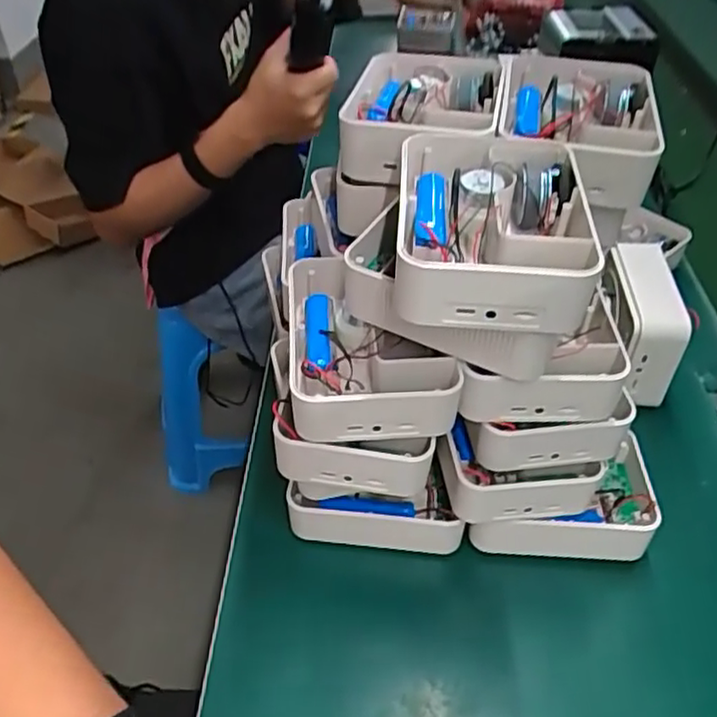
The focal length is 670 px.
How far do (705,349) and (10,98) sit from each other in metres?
2.105

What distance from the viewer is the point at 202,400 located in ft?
4.059

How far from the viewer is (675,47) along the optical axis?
2.827 feet

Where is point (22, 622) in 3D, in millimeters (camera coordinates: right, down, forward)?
(-186, 146, 372)

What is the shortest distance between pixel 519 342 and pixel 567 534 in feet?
0.593

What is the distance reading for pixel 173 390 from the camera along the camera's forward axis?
1.239 metres

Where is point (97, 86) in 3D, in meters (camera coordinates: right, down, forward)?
(-0.356, -0.372, 0.917)

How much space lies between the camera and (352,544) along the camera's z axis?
1.589 ft

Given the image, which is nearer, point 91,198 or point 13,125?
point 91,198

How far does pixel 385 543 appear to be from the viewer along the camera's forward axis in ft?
1.574

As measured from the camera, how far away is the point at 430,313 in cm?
33.3

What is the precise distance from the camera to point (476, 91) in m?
0.474

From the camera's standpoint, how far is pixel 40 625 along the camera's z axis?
376mm

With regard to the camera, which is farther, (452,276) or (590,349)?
(590,349)

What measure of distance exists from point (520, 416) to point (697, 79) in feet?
2.395

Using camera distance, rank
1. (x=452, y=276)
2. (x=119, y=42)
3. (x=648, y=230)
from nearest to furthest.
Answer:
(x=452, y=276)
(x=648, y=230)
(x=119, y=42)

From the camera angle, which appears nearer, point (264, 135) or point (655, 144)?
point (655, 144)

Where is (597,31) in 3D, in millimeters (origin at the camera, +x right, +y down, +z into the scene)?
(348, -477, 980)

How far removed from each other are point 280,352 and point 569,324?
243 mm

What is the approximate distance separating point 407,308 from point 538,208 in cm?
10.3

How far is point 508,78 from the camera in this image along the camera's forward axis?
0.471m

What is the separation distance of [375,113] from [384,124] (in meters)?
0.027

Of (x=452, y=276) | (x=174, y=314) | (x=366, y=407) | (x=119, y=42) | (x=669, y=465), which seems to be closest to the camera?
(x=452, y=276)
